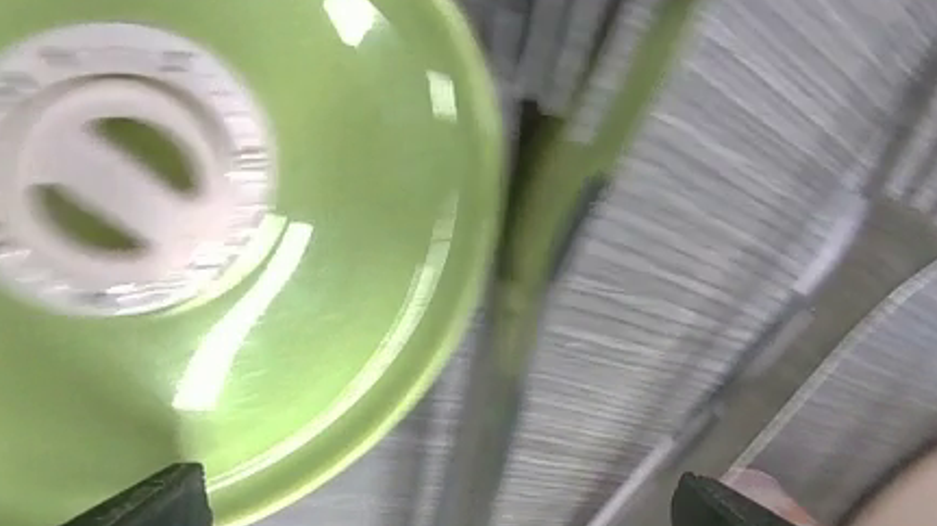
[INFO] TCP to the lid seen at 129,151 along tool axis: 0.023 m
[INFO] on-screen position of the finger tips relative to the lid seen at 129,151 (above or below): below
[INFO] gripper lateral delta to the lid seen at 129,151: 0.045 m left
